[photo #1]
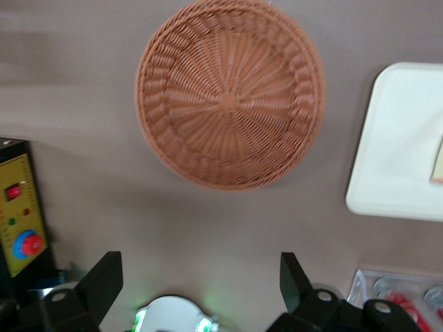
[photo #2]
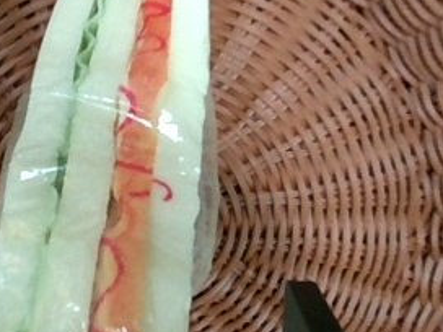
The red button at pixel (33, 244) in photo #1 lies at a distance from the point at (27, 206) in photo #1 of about 7.7 cm.
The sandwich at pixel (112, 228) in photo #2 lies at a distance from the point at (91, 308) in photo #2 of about 1.9 cm.
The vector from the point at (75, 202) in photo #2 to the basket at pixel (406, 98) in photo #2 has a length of 14.3 cm.
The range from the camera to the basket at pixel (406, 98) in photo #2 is 24.4 cm.
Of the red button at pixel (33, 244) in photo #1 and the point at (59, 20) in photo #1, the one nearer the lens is the point at (59, 20) in photo #1.
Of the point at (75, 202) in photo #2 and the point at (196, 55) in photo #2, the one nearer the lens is the point at (75, 202) in photo #2.
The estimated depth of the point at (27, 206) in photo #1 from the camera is 54.2 cm.
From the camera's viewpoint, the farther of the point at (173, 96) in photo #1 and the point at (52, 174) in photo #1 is the point at (52, 174) in photo #1.
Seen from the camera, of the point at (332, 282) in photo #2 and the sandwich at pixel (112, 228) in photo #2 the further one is the point at (332, 282) in photo #2.
